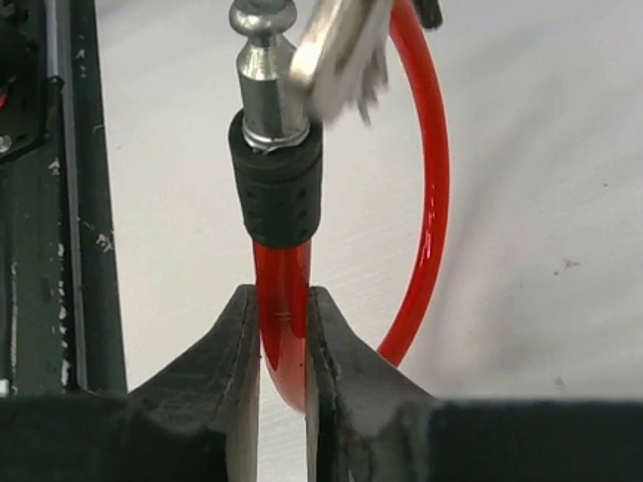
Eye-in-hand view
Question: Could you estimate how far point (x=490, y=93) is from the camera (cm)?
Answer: about 35.5 centimetres

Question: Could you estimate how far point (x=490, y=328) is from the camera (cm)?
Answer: about 30.3 centimetres

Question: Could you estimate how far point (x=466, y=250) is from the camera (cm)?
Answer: about 32.3 centimetres

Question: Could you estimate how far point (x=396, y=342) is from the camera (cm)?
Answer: about 27.7 centimetres

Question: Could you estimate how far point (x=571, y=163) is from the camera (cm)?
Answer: about 32.4 centimetres

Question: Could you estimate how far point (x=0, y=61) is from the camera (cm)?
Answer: about 46.9 centimetres

